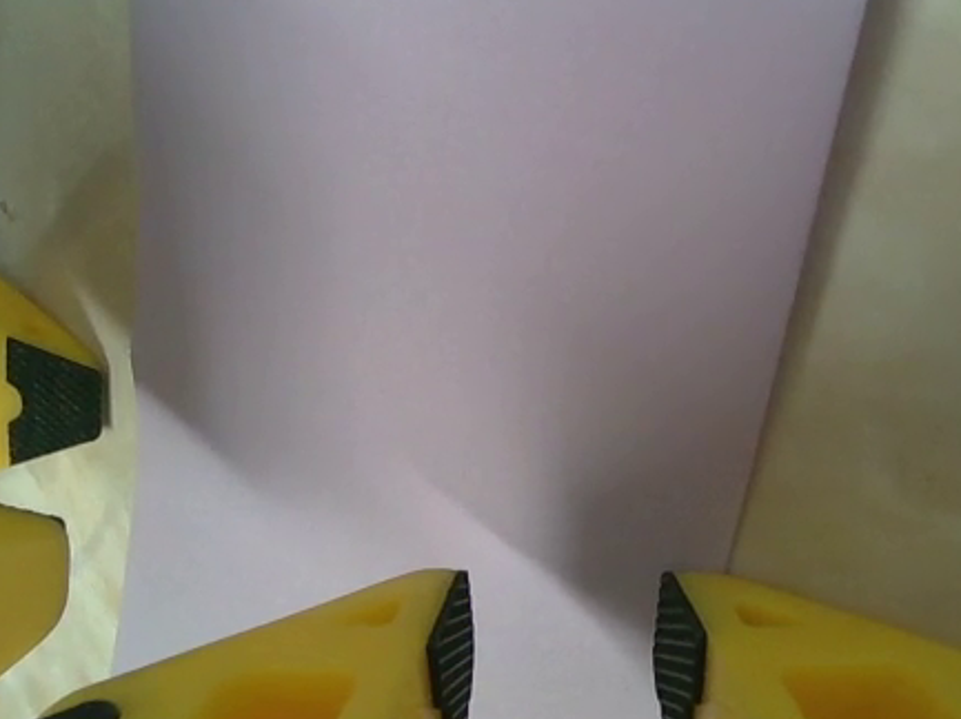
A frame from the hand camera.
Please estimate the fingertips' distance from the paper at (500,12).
Roughly 2.5 inches
